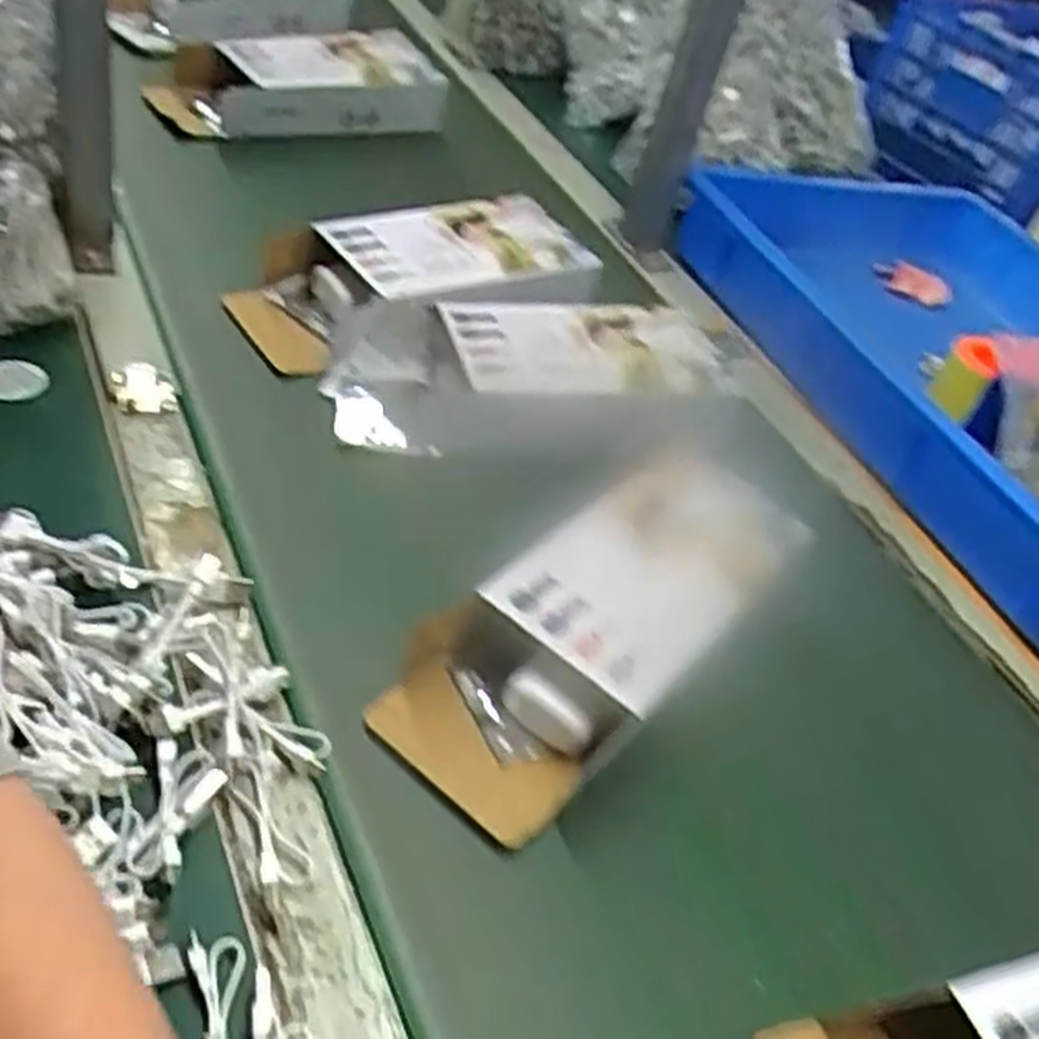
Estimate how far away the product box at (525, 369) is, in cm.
67.2
